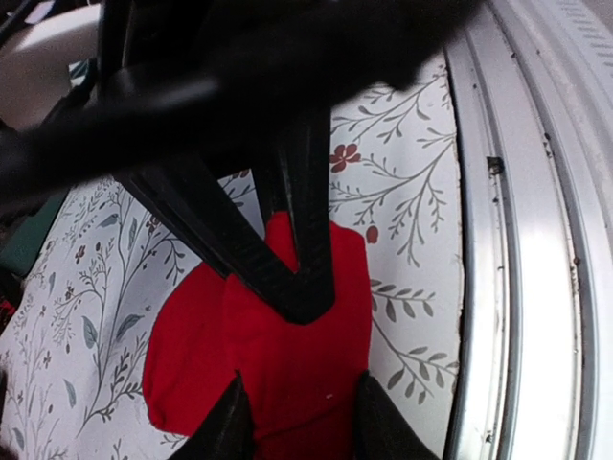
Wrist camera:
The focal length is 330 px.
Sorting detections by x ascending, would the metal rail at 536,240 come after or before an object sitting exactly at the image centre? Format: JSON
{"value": "after"}
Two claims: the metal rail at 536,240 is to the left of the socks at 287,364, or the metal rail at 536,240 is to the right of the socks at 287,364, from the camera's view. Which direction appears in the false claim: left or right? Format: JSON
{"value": "left"}
